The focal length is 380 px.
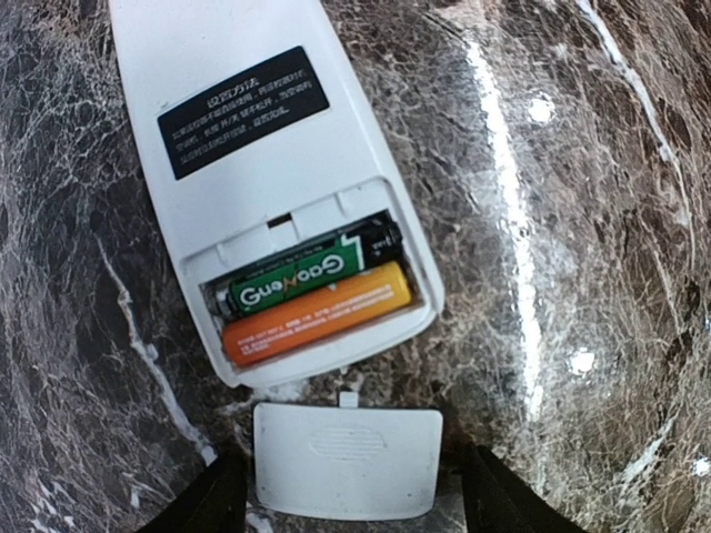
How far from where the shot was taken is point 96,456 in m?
0.101

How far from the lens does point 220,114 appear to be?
0.075m

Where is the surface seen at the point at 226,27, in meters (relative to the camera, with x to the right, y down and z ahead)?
(-0.028, -0.056, 0.073)

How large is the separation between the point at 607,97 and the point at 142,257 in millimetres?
142

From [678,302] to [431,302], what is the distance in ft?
0.289

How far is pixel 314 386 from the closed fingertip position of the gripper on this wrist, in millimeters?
26

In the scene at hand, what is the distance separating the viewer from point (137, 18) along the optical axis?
75 millimetres

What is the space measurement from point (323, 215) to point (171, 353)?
0.059 m

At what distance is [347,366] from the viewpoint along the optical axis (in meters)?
0.095

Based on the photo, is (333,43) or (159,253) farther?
(159,253)

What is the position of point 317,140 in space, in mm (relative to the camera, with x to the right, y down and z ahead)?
(-6, -26, 74)

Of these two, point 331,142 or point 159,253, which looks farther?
point 159,253

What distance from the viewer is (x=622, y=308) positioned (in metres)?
0.090

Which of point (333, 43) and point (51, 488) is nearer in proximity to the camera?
point (333, 43)

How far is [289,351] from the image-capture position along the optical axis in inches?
3.22

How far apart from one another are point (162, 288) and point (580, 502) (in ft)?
0.484

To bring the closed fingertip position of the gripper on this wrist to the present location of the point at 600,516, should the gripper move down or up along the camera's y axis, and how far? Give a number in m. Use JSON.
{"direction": "down", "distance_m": 0.034}

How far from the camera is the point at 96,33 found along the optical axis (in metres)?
0.093

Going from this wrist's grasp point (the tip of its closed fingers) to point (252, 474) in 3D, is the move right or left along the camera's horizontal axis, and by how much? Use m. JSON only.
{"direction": "left", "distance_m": 0.030}

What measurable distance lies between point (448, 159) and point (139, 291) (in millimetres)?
90

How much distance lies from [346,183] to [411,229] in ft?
0.053

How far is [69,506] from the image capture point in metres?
0.104

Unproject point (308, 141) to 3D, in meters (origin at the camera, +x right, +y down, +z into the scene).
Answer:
(-0.008, -0.026, 0.074)

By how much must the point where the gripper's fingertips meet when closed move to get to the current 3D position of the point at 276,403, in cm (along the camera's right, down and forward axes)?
(-2.1, -1.9, 0.1)

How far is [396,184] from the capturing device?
7.5cm
